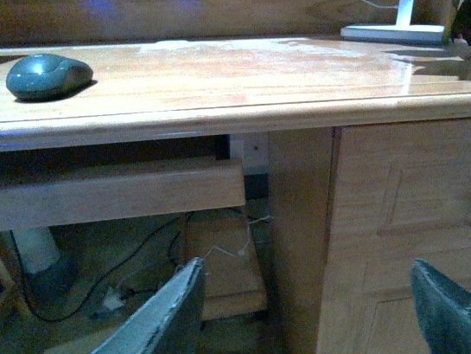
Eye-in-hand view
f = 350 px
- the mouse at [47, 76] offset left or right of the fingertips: 21.9 centimeters left
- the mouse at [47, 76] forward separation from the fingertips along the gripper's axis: 24.8 centimeters
